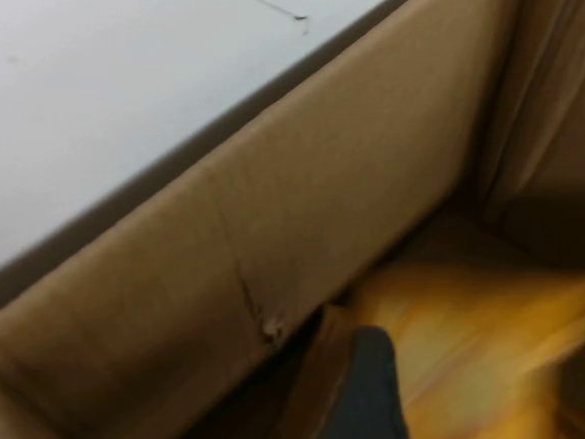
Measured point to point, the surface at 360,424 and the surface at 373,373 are 0.5 in apart.
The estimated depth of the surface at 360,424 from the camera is 3.1 in.
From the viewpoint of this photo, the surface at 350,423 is 3.1 in away.
